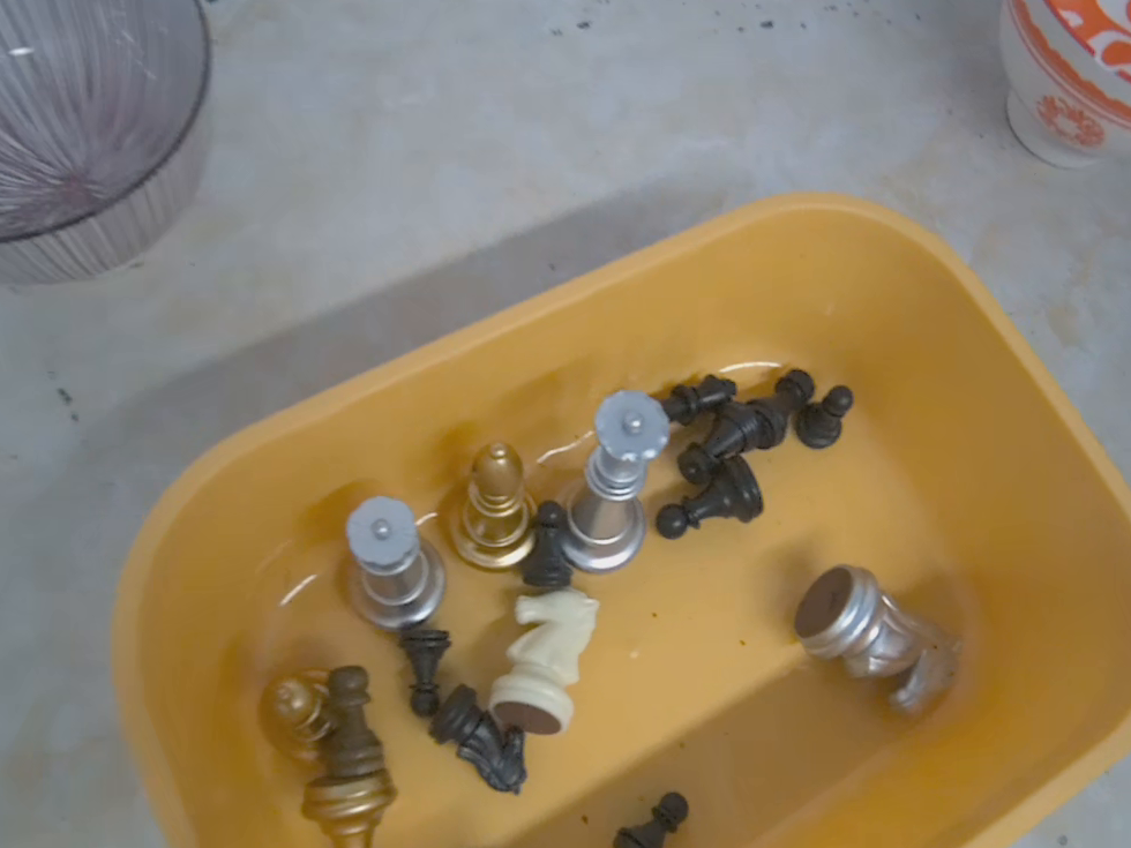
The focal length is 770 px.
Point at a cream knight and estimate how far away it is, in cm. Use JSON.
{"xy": [546, 655], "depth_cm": 22.2}
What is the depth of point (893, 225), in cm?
21.9
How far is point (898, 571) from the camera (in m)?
0.258
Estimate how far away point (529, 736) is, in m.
0.230
